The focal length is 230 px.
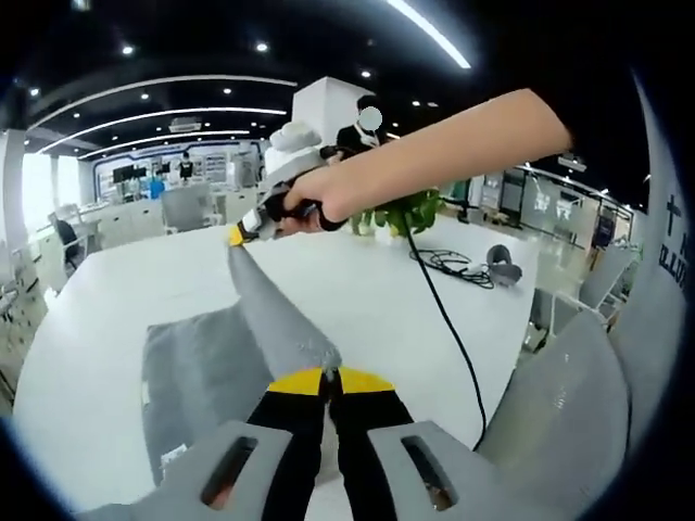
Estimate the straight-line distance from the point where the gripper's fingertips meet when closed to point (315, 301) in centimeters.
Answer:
35.9

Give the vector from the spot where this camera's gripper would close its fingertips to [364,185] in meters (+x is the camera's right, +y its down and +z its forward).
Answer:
(0.024, -0.124, 0.078)

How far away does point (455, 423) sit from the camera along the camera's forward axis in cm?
21.7

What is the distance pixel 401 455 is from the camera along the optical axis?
45mm

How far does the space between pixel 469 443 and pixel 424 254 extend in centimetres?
69.7

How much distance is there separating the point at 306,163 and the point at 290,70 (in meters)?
4.085

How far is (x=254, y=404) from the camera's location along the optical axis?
23.6 cm

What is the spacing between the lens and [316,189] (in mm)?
233

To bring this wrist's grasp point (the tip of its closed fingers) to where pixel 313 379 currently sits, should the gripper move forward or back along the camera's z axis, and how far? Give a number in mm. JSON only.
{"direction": "back", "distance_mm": 30}

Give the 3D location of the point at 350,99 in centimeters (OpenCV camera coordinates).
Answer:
(15.3, -271.4, 306.7)

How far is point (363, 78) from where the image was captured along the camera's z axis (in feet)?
9.926

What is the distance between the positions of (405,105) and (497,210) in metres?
3.662

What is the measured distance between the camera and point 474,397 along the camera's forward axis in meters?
0.253

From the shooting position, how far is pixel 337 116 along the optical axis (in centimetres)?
304.9

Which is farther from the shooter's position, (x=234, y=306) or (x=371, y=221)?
(x=371, y=221)

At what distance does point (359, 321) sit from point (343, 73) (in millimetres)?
4160

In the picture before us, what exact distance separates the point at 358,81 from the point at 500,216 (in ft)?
15.591

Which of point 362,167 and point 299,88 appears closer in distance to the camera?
point 362,167

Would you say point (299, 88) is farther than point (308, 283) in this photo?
Yes

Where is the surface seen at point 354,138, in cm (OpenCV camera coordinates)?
(10.7, -99.4, 161.6)

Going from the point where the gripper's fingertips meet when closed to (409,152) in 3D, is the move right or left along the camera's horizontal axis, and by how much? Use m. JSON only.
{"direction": "right", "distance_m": 0.061}

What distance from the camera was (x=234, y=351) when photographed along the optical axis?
318 millimetres

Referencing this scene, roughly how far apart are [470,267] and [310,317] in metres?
0.529

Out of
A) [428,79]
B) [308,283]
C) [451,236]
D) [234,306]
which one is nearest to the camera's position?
[234,306]

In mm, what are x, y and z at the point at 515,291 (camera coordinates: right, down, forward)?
(553, 84, 573)

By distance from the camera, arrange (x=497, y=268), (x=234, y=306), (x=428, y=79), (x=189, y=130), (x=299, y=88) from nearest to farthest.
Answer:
(x=234, y=306) → (x=497, y=268) → (x=428, y=79) → (x=299, y=88) → (x=189, y=130)

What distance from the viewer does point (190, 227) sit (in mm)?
1998
